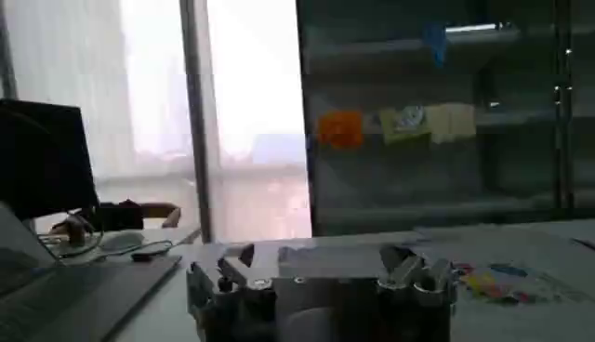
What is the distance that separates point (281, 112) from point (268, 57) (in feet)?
1.125

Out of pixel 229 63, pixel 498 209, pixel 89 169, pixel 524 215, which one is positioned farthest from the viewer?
pixel 229 63

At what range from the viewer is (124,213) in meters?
1.722

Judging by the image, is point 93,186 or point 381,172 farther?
point 381,172

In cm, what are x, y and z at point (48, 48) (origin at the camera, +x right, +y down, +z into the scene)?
(-159.8, -80.6, 194.8)

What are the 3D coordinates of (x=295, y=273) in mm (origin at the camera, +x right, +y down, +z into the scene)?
(-6, 173, 538)

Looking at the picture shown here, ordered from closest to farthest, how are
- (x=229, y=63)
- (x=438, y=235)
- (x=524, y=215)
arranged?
(x=438, y=235) → (x=524, y=215) → (x=229, y=63)

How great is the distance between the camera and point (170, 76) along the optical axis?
1.924 m

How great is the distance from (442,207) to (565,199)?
430mm

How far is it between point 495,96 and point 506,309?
1.401m

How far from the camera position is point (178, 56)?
6.269 ft

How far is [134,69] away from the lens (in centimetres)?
193.3

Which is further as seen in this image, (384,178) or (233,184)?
(233,184)

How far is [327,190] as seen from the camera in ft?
5.417

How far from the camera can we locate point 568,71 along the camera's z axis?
3.610ft

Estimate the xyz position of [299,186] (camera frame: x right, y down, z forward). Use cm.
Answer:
(0.7, 6.9, 185.4)

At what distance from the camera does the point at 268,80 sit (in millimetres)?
1845

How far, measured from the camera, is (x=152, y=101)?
1944mm

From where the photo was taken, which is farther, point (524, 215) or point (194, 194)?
point (194, 194)

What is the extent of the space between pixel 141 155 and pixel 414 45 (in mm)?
1706

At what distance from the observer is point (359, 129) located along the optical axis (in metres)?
1.259

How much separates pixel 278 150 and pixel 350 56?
2.426ft

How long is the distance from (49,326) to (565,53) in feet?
5.286
